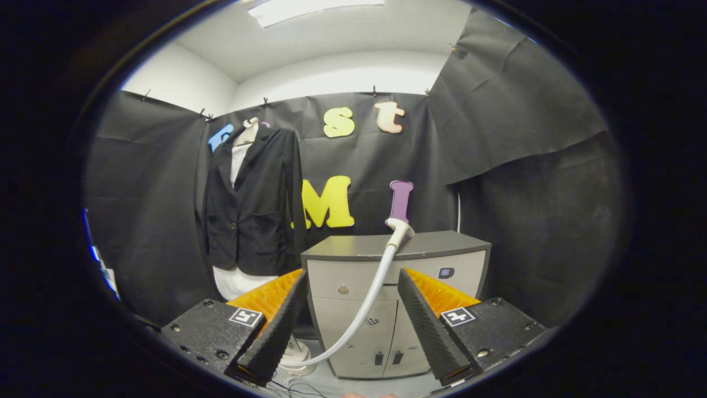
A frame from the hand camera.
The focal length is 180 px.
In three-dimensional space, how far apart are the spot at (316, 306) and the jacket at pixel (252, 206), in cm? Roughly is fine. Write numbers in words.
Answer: forty-three centimetres
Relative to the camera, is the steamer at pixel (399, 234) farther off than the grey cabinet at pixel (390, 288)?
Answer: yes
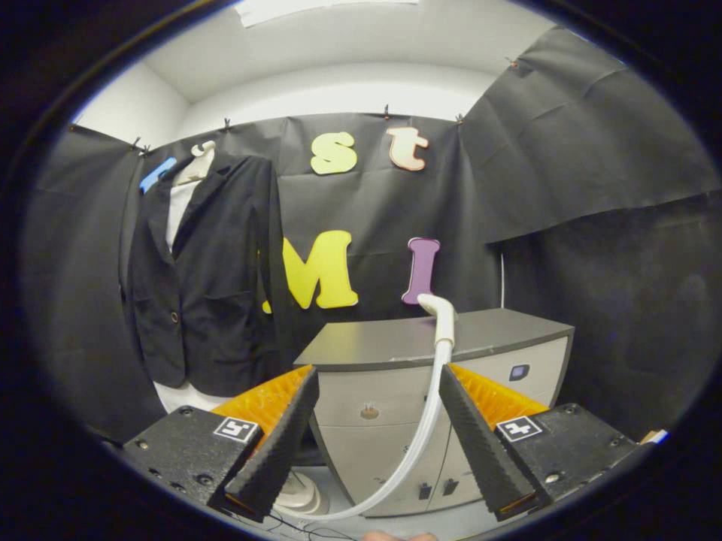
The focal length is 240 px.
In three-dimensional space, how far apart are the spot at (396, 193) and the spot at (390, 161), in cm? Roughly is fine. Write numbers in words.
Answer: eighteen centimetres
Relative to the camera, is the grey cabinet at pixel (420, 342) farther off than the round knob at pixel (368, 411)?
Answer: yes
